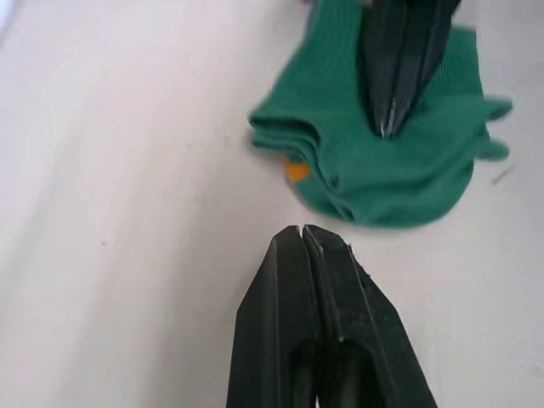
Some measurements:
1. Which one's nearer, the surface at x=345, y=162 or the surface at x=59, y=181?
The surface at x=345, y=162 sits closer.
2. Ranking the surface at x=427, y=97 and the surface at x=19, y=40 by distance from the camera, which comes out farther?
The surface at x=19, y=40, I'd say.
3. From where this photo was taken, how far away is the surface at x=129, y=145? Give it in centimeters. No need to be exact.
Estimated at 15 centimeters.
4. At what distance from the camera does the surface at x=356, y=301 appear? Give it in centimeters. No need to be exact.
It's about 6 centimeters away.
